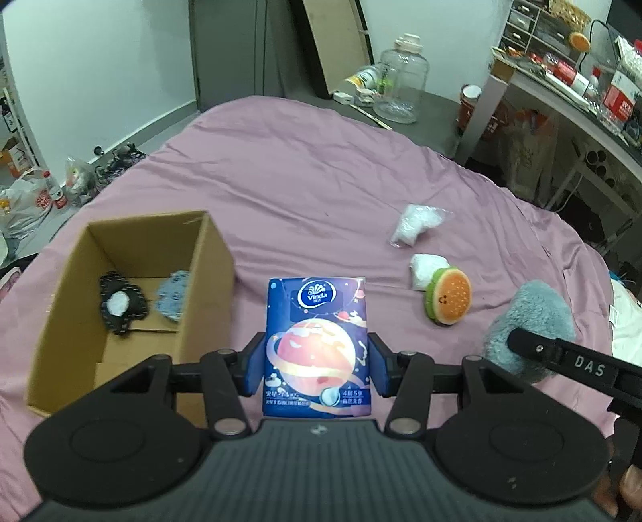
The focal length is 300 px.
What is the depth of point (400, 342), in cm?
28.6
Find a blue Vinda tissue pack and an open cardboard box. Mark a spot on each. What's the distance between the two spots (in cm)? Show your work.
Blue Vinda tissue pack: pixel (317, 345), depth ≈ 12.9 cm
Open cardboard box: pixel (68, 301), depth ≈ 21.5 cm
Gap in the image plane ≈ 24.2 cm
Depth gap = 21.5 - 12.9 = 8.6 cm
Total distance = √(gap in the image plane² + depth gap²) = √(24.2² + 8.6²) = 25.7 cm
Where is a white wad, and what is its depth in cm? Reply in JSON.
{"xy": [425, 267], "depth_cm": 31.3}
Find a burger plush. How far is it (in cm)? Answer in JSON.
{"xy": [450, 295], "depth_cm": 28.2}
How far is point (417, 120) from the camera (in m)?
0.67
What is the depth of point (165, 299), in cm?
27.8
